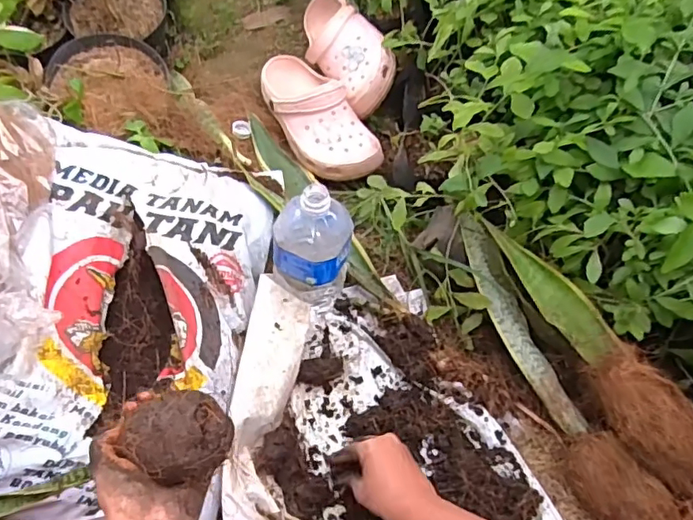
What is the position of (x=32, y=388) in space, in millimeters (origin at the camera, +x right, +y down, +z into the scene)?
(-309, 126, 519)

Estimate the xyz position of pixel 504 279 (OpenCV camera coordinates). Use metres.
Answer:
(0.194, 0.025, 0.719)

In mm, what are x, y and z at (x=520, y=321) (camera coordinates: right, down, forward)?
(213, 76, 715)

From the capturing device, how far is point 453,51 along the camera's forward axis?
0.781m

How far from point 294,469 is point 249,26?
79.9 cm

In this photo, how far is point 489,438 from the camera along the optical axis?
674 millimetres

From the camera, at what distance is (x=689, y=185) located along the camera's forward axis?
614mm

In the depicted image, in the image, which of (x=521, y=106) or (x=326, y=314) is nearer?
(x=521, y=106)

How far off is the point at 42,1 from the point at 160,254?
61.8cm

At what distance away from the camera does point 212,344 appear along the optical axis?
0.623 meters

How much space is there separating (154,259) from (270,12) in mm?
620

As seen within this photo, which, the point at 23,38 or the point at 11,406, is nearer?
the point at 11,406

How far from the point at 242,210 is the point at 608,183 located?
0.437 meters

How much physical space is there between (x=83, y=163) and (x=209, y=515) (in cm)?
45.3

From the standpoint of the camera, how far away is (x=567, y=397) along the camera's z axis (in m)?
0.672

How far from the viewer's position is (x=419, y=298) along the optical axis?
0.754m

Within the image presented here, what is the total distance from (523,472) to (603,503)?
0.083m

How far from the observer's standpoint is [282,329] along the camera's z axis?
0.652 meters

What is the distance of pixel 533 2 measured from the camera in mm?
744

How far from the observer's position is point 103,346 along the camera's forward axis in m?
0.630

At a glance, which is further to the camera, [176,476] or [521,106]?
[521,106]

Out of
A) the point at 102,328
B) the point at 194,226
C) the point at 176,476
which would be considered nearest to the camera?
the point at 176,476

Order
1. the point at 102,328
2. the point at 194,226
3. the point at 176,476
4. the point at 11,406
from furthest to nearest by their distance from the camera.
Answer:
1. the point at 194,226
2. the point at 102,328
3. the point at 11,406
4. the point at 176,476
